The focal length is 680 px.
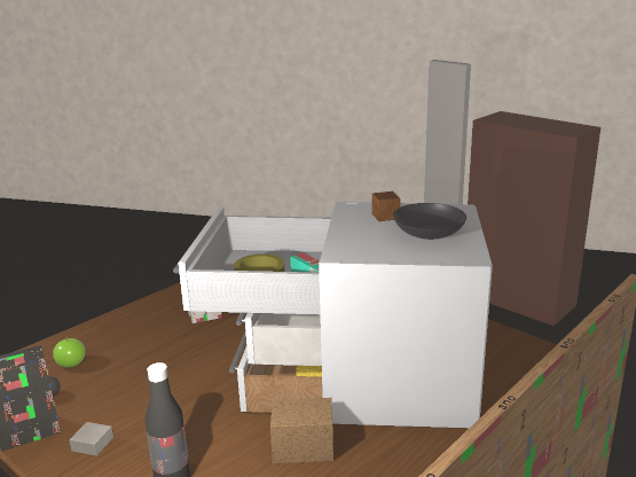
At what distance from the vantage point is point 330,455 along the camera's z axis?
1.226m

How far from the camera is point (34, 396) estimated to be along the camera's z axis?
1.292 m

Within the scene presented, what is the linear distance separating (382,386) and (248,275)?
1.084 feet

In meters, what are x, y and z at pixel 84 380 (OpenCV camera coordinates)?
(-0.500, 0.304, 1.502)

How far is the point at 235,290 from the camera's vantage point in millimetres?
1255

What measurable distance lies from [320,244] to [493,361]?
0.470 m

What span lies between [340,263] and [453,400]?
1.160ft

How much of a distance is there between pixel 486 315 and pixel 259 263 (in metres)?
0.468

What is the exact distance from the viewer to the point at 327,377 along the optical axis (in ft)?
4.225

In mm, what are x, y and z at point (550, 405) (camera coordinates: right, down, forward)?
(401, 288, 1141)

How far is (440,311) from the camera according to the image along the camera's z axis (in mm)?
1205

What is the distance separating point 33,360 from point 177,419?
324 mm

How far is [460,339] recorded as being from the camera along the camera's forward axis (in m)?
1.223

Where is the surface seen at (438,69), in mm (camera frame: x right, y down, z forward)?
(477, -671, 2658)

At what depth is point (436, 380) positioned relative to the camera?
49.72 inches

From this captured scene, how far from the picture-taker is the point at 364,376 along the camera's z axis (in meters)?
1.277

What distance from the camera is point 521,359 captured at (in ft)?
4.940

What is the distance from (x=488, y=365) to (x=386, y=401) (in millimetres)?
318
